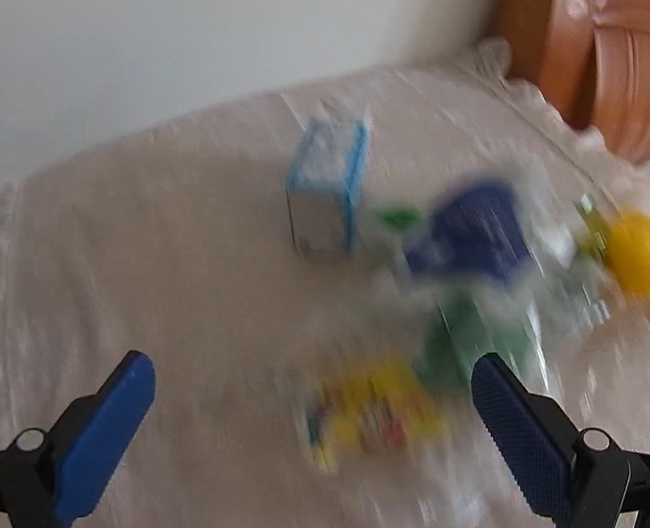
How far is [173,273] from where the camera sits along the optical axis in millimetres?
271

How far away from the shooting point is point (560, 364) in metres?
0.248

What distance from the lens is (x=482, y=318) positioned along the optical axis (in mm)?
205

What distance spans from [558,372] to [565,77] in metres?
0.441

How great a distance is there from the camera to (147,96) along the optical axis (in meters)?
0.344

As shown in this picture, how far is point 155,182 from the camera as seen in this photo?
1.056ft

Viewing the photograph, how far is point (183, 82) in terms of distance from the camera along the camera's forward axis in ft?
1.159

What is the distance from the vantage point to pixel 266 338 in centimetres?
24.8

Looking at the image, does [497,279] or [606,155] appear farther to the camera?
[606,155]

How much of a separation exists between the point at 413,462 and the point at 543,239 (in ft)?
0.482

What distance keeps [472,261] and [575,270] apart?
0.115m

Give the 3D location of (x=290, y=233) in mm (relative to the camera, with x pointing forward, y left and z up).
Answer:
(297, 26, 23)

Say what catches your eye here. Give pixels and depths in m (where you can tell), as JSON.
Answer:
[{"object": "yellow wrapper", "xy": [374, 415], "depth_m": 0.185}, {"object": "blue-and-white carton", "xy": [326, 202], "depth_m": 0.242}, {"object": "blue packet", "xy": [479, 227], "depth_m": 0.186}, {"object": "yellow foam net", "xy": [638, 253]}]

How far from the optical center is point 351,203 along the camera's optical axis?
9.56 inches

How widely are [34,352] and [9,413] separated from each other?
0.051 m

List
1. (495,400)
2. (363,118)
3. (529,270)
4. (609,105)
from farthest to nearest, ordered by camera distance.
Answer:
(609,105)
(363,118)
(529,270)
(495,400)

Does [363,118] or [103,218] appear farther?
[363,118]

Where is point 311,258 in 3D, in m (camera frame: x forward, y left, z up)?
(0.285, 0.010, 0.004)
